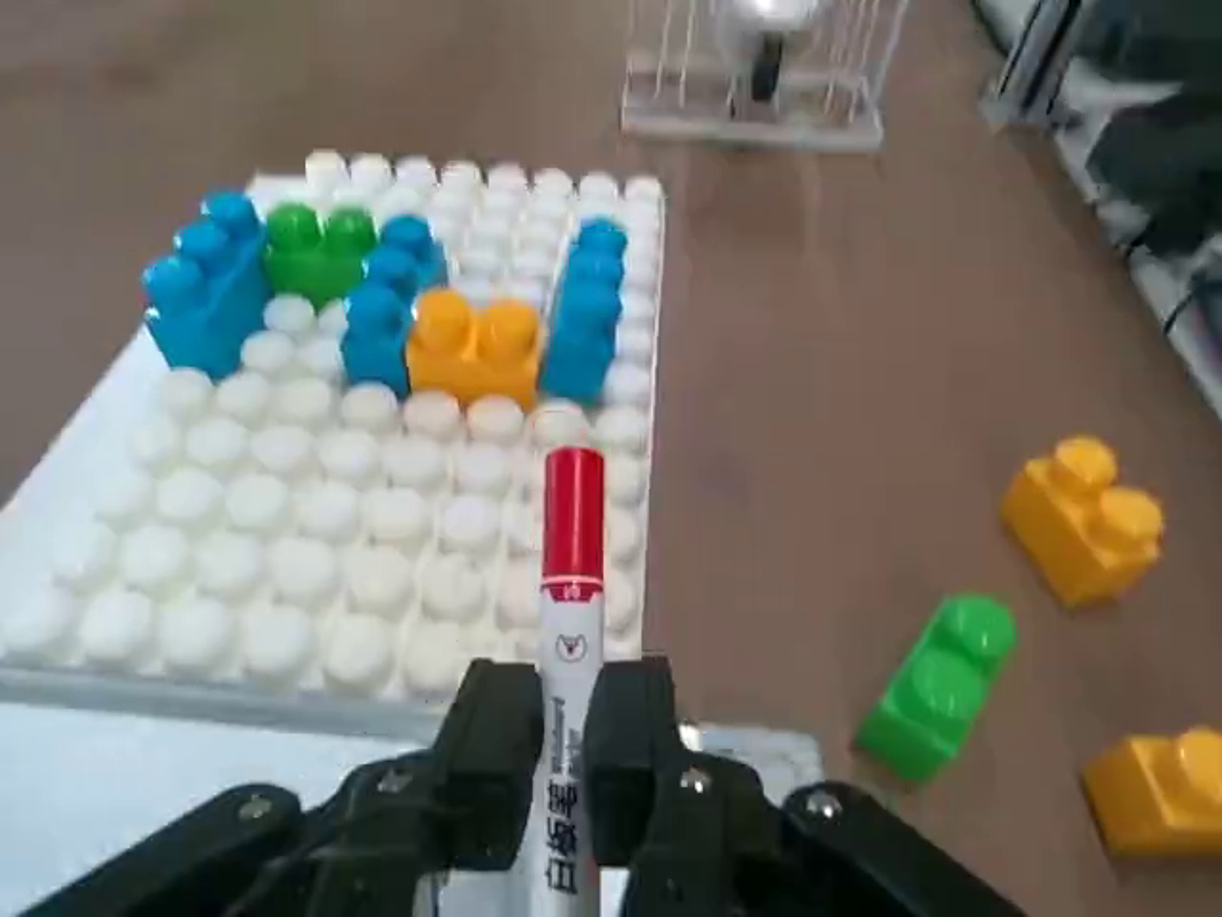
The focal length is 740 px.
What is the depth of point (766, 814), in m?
0.101
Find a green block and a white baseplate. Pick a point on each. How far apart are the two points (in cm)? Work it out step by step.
Green block: at (919, 726), depth ≈ 27.5 cm
White baseplate: at (294, 549), depth ≈ 30.7 cm
Offset across the image ≈ 25.5 cm
Depth offset = 30.7 − 27.5 = 3.2 cm
Total distance = √(offset across the image² + depth offset²) = √(25.5² + 3.2²) = 25.7 cm
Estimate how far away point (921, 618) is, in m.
0.346
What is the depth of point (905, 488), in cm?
39.7
